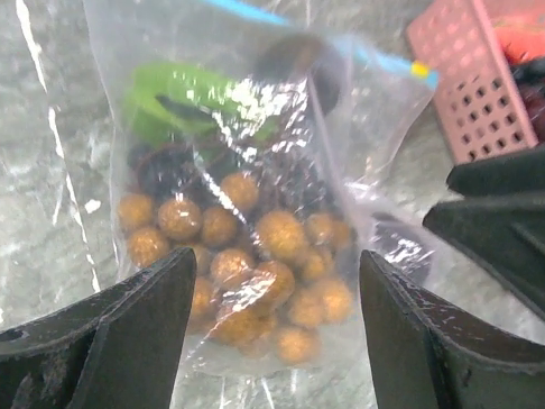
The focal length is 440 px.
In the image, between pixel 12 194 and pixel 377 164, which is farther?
pixel 377 164

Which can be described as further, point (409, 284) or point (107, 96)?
point (107, 96)

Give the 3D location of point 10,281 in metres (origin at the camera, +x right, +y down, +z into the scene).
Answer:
(-0.140, 0.041, 0.240)

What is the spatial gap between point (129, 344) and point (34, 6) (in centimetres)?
26.4

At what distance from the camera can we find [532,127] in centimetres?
32.1

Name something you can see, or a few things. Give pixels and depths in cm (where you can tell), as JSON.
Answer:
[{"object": "red fruit", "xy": [530, 42], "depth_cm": 43.8}, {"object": "zip-top bag", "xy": [273, 103]}]

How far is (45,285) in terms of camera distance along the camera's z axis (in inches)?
9.70

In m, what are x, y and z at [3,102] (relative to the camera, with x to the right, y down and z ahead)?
(-0.154, -0.058, 0.258)

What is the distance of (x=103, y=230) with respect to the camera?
26.5cm

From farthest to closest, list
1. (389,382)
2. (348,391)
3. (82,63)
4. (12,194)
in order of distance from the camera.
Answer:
(348,391)
(82,63)
(12,194)
(389,382)

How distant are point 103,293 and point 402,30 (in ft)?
1.27

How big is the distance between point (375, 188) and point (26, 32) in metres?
0.26

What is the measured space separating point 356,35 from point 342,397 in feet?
0.96

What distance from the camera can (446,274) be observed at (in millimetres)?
363

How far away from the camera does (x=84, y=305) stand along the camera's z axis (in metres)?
0.10

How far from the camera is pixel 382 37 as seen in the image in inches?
15.49

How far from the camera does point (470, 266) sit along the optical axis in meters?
0.38

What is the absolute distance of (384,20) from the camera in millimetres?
399
